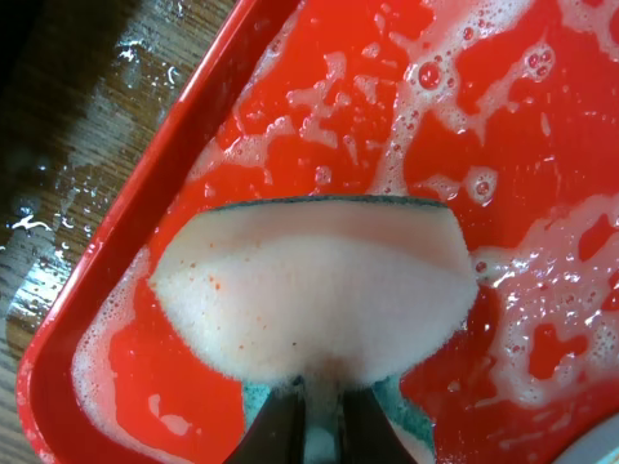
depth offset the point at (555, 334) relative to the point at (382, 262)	9.4 centimeters
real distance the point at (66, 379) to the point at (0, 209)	6.4 centimeters
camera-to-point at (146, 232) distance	14.4 centimeters
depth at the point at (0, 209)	14.2 centimeters
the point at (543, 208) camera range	15.7 centimeters
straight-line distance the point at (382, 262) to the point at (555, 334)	13.6 centimeters
